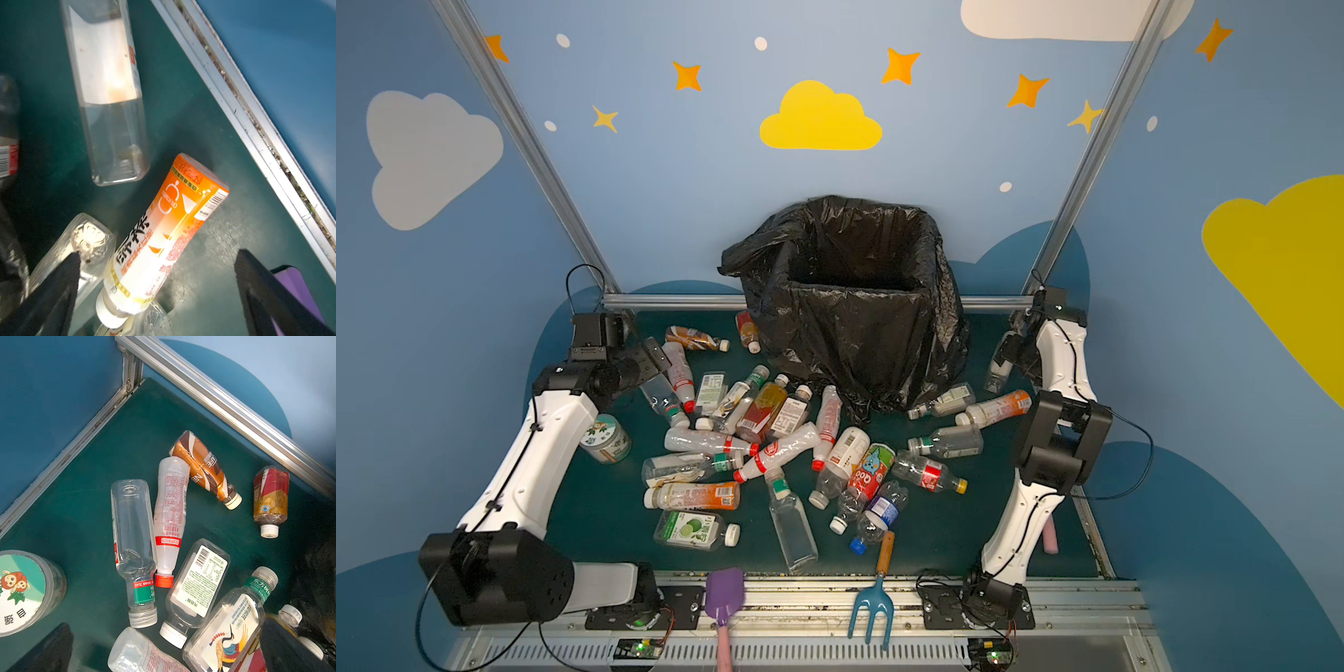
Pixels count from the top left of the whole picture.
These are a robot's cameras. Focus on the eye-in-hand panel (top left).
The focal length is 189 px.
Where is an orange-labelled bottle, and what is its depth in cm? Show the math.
Position in the image: (172, 232)
Endpoints: (129, 233), (175, 263)
Size in pixels = sqrt((175 - 129)**2 + (263 - 233)**2) = 55 px
Physical size ~ 5.2 cm
Depth = focal length * physical size / size in pixels = 189 * 5.2 / 55 = 17.9 cm
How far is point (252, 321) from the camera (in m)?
0.077
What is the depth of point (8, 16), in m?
0.209
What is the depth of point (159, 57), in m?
0.204
